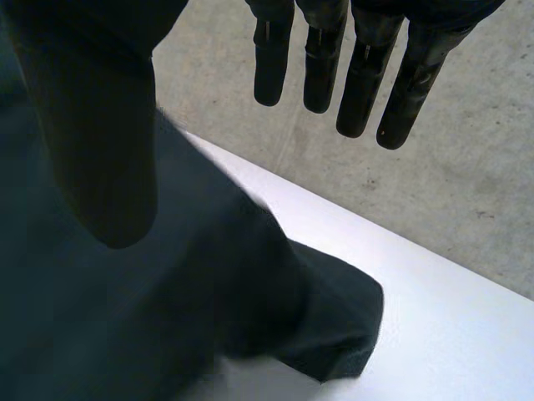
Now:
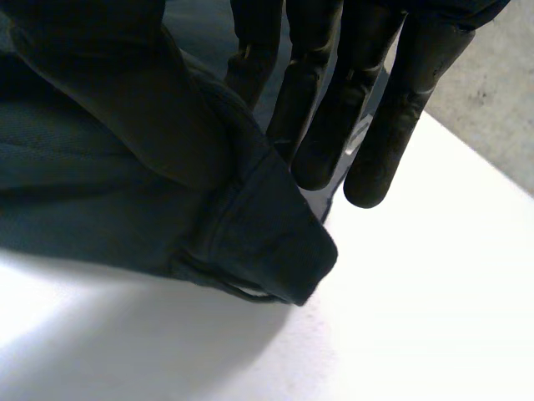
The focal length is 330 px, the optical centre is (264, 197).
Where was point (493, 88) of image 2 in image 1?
[377, 176]
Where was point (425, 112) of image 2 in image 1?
[333, 204]
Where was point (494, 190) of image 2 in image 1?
[405, 259]
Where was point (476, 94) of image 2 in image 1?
[367, 182]
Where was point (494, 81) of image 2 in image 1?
[376, 170]
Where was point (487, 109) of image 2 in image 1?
[379, 192]
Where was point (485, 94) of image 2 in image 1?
[373, 181]
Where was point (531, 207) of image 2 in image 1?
[439, 266]
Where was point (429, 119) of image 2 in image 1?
[337, 209]
